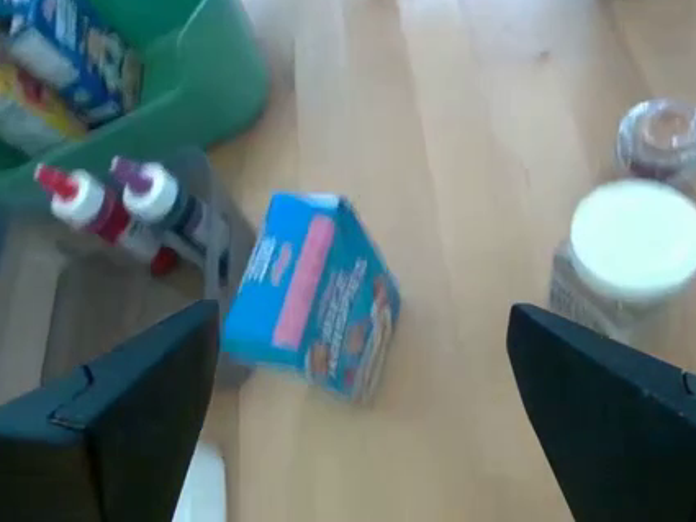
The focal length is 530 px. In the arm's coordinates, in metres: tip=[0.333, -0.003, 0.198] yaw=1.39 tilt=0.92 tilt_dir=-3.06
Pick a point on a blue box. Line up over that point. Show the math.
Blue box: pixel (316, 297)
Where the gripper would land: (461, 456)
Error right in the picture ≈ -0.039 m
Error up in the picture ≈ 0.048 m
Picture right, in the arm's axes = (cos(yaw), sin(yaw)) = (cos(1.39), sin(1.39)) = (0.180, 0.984)
Picture up, in the arm's axes = (-sin(yaw), cos(yaw)) = (-0.984, 0.180)
Move = error right × picture right + error up × picture up = -0.039 × (0.180, 0.984) + 0.048 × (-0.984, 0.180) = (-0.054, -0.030) m
New position = tip + move = (0.333, -0.003) + (-0.054, -0.030) = (0.279, -0.033) m
Length of the move = √((-0.054)² + (-0.030)²) = 0.062 m
Already lined up (within 0.02 m)? 0.062 ≥ 0.02, so no
